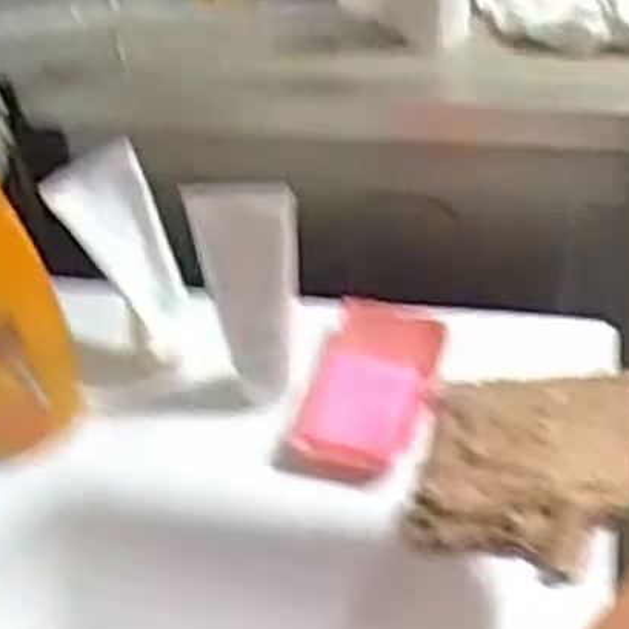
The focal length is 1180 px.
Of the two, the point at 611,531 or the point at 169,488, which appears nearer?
the point at 611,531

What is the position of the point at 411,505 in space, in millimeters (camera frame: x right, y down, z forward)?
(57, 111, 684)

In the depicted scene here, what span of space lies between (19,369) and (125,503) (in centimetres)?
10.6

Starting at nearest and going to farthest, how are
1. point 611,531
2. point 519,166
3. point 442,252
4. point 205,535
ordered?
1. point 611,531
2. point 205,535
3. point 519,166
4. point 442,252

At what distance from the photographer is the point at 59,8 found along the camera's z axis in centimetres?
76.5

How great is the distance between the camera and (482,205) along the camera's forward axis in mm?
832

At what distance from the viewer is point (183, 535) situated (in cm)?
71.9

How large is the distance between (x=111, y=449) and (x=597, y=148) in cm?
36.7

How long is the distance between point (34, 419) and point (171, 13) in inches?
12.25

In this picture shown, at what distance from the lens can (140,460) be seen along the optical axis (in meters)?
0.736

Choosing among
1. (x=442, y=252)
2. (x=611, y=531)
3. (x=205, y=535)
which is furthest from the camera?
(x=442, y=252)

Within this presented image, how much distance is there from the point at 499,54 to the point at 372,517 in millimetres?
322

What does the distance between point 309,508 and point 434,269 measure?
260 millimetres

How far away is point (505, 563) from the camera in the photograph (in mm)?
668

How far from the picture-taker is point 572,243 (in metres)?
0.856

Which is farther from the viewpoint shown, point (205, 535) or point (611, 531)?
point (205, 535)

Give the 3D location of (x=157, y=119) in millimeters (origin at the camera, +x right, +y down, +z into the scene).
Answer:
(-108, -134, 820)

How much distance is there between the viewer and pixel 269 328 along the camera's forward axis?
68.7 cm

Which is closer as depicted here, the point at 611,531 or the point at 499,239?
the point at 611,531

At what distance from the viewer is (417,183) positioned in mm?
817

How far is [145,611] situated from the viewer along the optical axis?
741 millimetres

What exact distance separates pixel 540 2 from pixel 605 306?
23.9cm

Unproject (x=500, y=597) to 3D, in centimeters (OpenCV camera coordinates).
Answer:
(10.9, 16.6, 68.7)
